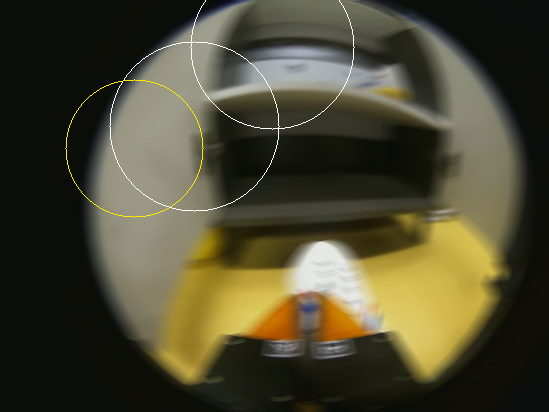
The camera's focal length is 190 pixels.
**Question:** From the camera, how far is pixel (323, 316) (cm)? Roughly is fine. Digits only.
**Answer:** 9

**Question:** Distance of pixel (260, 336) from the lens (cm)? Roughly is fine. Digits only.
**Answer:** 8

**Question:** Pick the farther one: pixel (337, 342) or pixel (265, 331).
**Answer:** pixel (265, 331)

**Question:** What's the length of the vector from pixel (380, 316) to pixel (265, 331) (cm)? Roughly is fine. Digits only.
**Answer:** 27

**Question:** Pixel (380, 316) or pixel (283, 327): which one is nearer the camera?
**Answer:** pixel (283, 327)

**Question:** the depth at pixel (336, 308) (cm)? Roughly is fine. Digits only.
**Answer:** 10

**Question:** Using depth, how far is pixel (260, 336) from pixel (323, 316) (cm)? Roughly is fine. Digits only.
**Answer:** 4

